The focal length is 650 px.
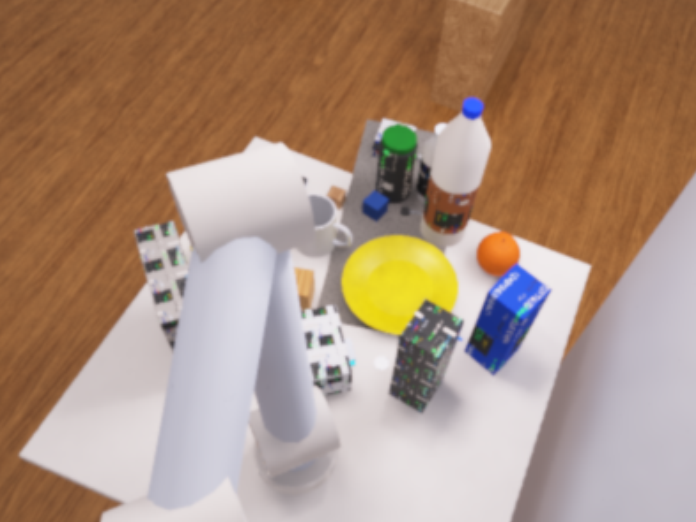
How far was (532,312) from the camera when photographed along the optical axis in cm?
95.5

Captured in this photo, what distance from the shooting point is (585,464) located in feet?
3.03

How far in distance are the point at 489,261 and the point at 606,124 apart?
1.65m

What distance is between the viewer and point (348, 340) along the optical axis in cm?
112.5

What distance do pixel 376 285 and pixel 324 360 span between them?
0.21m

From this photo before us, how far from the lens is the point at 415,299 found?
3.861 ft

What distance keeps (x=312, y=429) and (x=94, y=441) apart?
0.37 meters

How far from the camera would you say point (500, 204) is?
2.29 m

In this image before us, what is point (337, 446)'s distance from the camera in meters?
0.91

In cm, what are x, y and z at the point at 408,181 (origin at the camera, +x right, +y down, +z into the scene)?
(11.6, -15.0, 125.8)

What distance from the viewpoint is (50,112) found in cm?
245.7

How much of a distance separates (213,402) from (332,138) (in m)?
1.96

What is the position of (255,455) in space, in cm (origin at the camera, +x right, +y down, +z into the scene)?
(-13.8, 29.4, 98.0)

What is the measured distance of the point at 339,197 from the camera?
127.2 cm

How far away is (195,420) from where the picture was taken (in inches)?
21.82

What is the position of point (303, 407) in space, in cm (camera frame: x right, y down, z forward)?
(-5.6, 18.8, 83.2)
